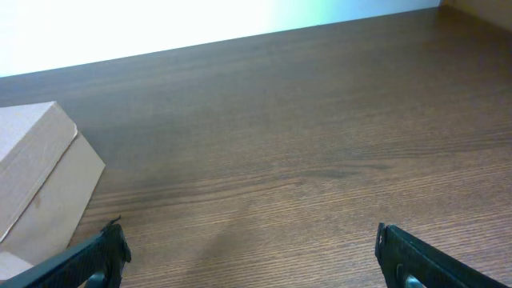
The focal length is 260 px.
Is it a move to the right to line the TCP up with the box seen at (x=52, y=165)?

Nope

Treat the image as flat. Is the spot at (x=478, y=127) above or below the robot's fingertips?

Above

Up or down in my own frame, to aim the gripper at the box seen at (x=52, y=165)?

Down

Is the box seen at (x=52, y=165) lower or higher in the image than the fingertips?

Higher

